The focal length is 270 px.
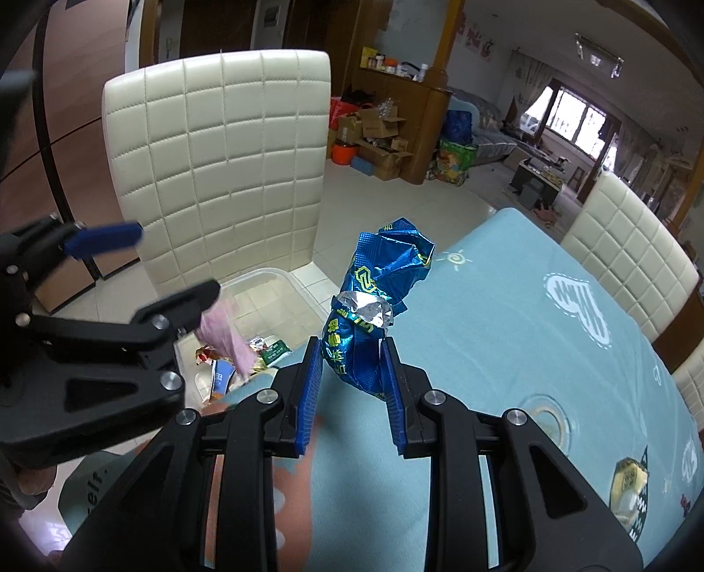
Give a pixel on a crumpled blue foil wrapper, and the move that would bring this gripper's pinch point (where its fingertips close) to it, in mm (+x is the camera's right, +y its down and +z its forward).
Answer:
(374, 308), offset (9, -25, -15)

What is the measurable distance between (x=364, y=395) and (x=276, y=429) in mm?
132

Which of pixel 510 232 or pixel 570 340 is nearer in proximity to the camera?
pixel 570 340

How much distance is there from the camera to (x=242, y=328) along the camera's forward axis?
536mm

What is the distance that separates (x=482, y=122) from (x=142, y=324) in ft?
15.394

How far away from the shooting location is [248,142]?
0.382 meters

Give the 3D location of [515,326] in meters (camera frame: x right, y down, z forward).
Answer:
(0.181, 0.048, 0.257)

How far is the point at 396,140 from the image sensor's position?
1.927 metres

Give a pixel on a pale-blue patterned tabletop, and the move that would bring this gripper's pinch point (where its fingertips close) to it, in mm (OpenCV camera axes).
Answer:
(506, 335), offset (161, 18, 118)

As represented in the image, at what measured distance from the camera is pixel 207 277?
0.498 meters

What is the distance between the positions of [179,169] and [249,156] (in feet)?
0.400

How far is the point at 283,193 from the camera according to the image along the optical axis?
48.9 cm

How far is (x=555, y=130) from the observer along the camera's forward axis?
3.582 m

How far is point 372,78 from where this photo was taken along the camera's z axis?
184.7cm

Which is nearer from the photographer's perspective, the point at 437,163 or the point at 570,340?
the point at 570,340

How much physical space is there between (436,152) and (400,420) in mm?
2579

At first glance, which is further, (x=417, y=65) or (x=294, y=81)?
(x=417, y=65)

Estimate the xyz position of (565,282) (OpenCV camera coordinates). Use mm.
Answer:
(348, 0, 339)

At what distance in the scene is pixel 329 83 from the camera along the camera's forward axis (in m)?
0.386
